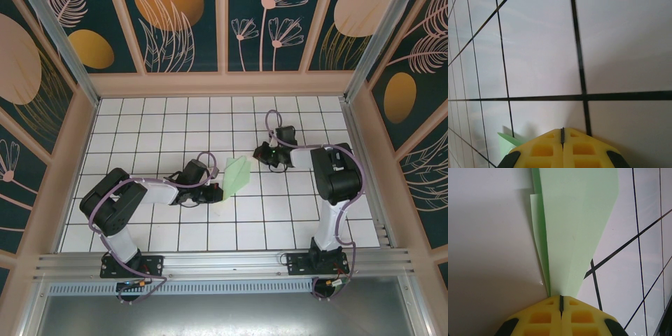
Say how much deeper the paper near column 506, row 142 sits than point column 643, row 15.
9.1 cm

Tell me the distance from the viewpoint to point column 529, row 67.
12.0 cm

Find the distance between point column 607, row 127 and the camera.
7.5 cm

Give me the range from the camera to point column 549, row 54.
10.1 cm

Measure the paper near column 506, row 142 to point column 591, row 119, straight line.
11.2 cm

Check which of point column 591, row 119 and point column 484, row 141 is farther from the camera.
point column 484, row 141

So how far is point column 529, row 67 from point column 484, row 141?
18.4 cm

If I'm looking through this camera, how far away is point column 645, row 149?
6.3 cm

